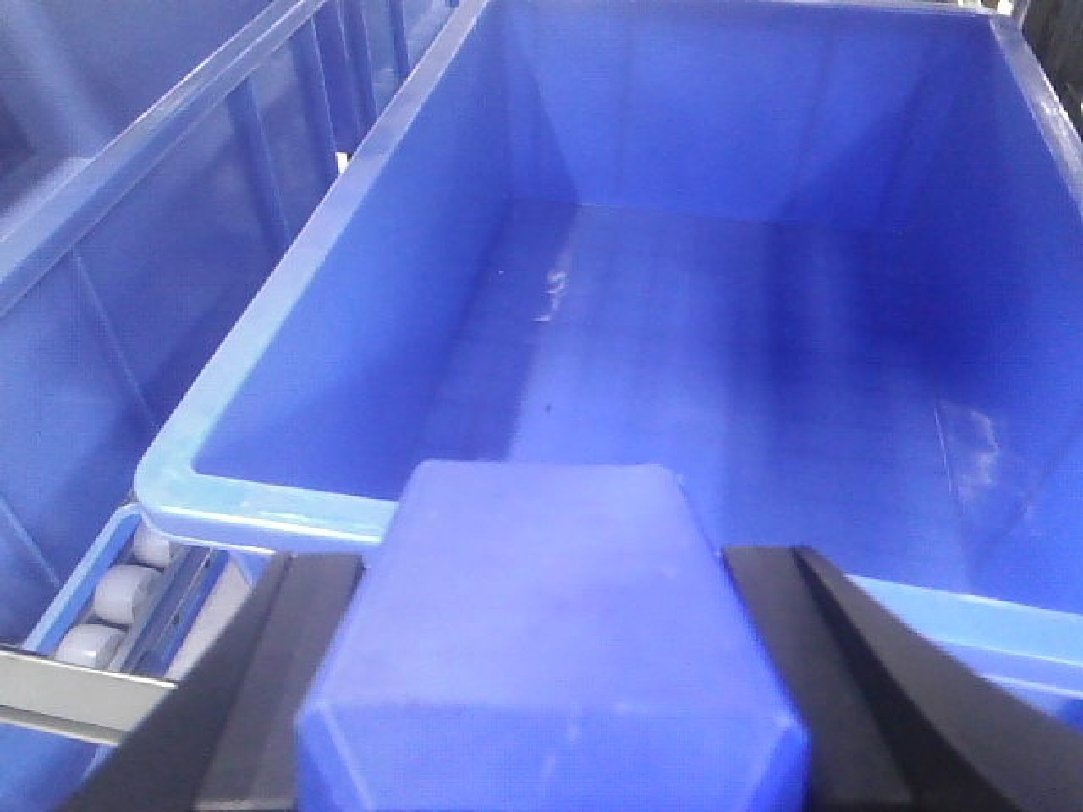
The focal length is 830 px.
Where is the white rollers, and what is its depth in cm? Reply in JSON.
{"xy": [110, 591], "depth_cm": 44.0}
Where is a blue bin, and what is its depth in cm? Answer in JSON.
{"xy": [256, 493], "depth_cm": 27.2}
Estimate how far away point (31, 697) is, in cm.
38.8
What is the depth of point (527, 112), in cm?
63.1
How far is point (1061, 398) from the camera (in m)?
0.37
